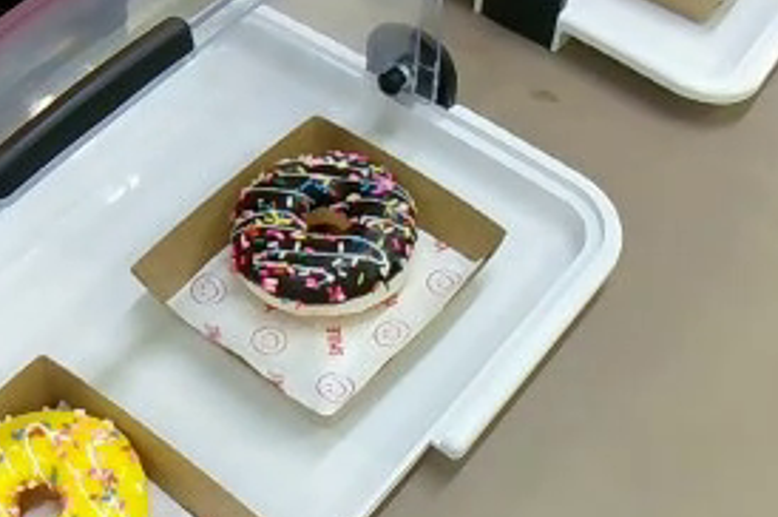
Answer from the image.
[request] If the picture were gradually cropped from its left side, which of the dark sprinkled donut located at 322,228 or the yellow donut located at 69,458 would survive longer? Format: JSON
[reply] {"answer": "the dark sprinkled donut"}
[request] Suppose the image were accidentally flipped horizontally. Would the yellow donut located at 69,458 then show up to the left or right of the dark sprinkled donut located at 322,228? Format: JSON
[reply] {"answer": "right"}
